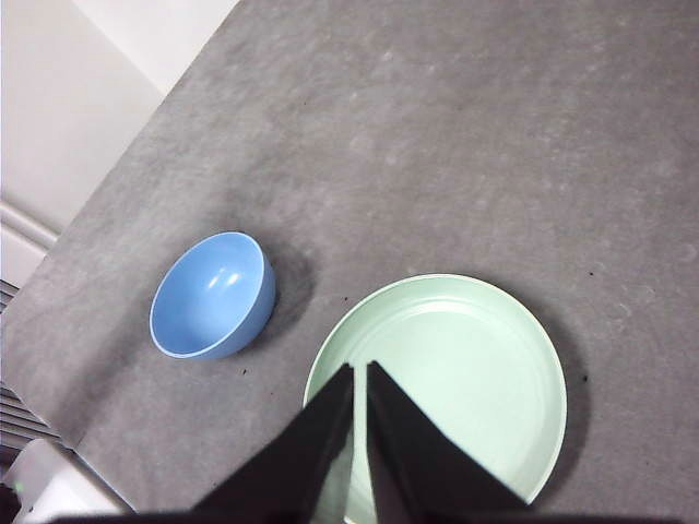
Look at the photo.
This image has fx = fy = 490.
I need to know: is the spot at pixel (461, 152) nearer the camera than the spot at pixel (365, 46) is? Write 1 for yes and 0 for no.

1

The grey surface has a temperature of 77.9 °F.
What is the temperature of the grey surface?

77.9 °F

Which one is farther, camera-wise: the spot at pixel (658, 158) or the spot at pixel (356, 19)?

The spot at pixel (356, 19).

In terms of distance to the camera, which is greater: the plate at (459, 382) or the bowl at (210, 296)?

The bowl.

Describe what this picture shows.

A blue bowl and a pale green plate sit on a mottled grey surface, with dark gripper fingers reaching in from the bottom edge.

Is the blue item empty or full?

The blue item is empty.

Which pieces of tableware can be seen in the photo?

A blue bowl and a pale green plate

